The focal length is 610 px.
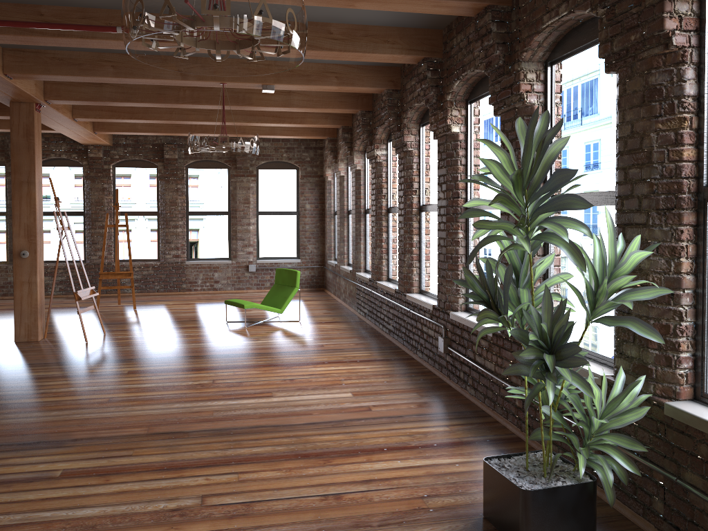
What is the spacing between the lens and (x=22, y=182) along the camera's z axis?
786 cm

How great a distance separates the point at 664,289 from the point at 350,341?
5395 millimetres

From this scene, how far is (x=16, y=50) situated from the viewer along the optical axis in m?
6.46

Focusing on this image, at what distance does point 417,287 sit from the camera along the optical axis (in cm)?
731

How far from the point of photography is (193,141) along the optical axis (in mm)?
6706

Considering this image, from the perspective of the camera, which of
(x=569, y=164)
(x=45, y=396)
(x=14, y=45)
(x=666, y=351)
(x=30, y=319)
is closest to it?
(x=666, y=351)

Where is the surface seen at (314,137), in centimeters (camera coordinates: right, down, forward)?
(-75, -189, 1169)

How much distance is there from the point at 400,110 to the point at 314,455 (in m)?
4.46

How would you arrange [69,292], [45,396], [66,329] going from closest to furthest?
[45,396]
[66,329]
[69,292]

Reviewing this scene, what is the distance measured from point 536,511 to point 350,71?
546 cm

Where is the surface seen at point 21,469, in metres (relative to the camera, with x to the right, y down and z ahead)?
(-2.10, 1.47, 3.88)

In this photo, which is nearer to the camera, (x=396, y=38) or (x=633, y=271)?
(x=633, y=271)

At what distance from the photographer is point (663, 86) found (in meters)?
3.02

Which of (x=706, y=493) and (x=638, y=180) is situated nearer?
(x=706, y=493)

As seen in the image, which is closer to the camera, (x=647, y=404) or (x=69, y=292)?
(x=647, y=404)

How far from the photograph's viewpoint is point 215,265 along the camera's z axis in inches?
516

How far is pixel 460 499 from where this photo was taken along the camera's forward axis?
3450mm

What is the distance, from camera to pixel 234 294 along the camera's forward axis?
12.9 metres

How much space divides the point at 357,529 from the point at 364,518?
0.12 meters

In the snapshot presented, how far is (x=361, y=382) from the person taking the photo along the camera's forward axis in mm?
5909

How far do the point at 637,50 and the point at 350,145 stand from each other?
23.7 ft

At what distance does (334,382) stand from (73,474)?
264 cm

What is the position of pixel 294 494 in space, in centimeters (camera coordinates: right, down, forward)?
(-34, 148, 352)
